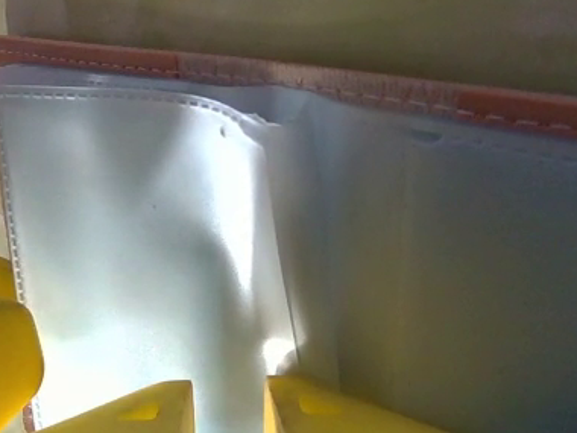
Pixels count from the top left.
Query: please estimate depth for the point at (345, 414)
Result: 7.9 cm
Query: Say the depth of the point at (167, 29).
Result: 9.2 cm
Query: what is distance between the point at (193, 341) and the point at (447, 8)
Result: 6.6 cm
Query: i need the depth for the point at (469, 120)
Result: 6.7 cm
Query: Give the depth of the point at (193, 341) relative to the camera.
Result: 10.2 cm
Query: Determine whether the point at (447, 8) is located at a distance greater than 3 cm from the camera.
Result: Yes
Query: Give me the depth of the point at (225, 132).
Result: 8.4 cm
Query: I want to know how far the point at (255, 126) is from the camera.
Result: 8.1 cm
